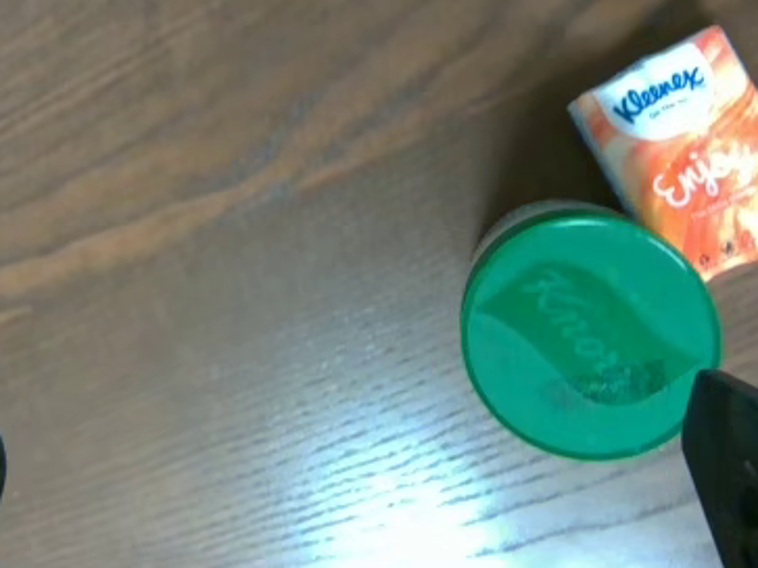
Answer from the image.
Looking down the gripper's axis, the fingertips are behind the green lid by 73 millimetres.
Distance from the fingertips to the orange Kleenex pack: 176 millimetres.
